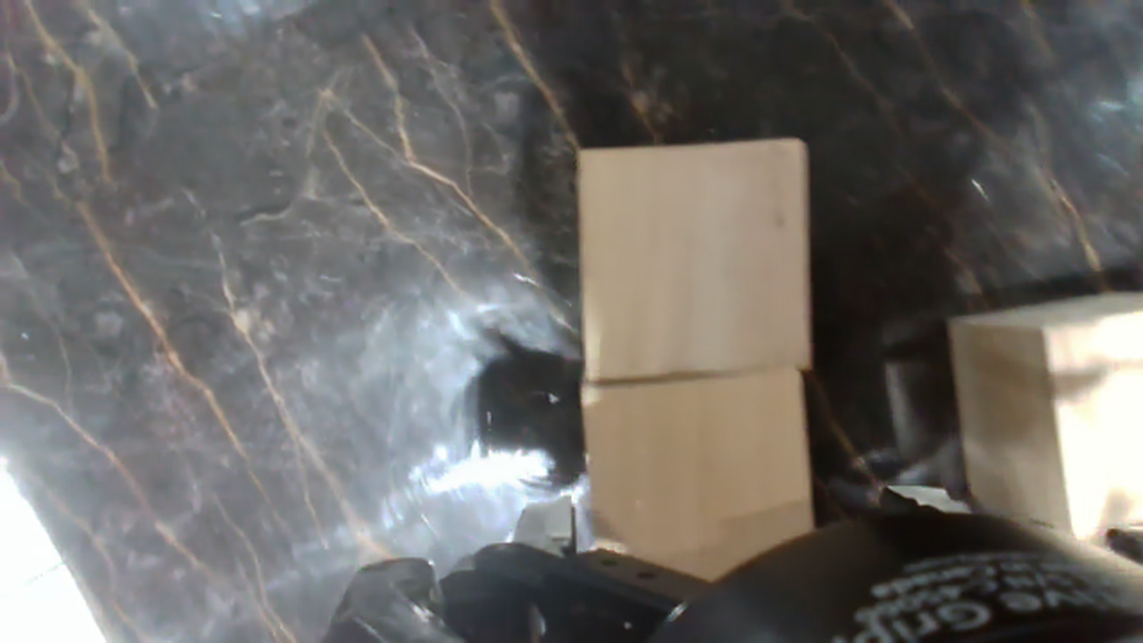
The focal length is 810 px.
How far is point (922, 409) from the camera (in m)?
0.270
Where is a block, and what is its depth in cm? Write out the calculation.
Location: (692, 208)
Edge pixels: (580, 266), (808, 254)
Size in the image = sqrt((808 - 580)**2 + (266 - 254)**2) = 228 px
Physical size ~ 5.9 cm
Depth = focal length * physical size / size in the image = 810 * 5.9 / 228 = 21.0 cm
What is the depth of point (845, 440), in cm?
27.0
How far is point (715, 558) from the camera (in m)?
0.212
